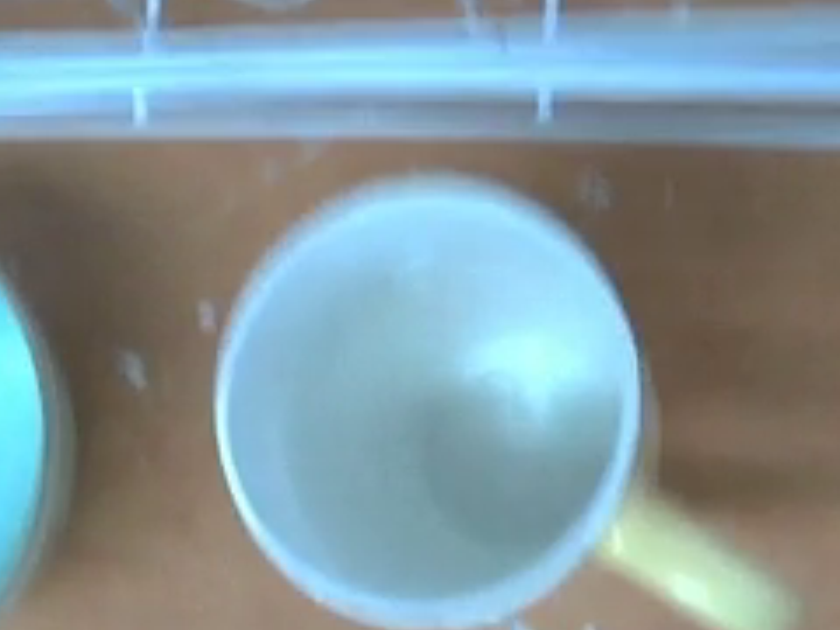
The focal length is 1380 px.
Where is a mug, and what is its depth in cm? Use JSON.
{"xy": [435, 400], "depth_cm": 34.2}
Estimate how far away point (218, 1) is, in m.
0.394
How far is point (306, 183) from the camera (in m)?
0.376
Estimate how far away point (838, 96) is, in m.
0.342
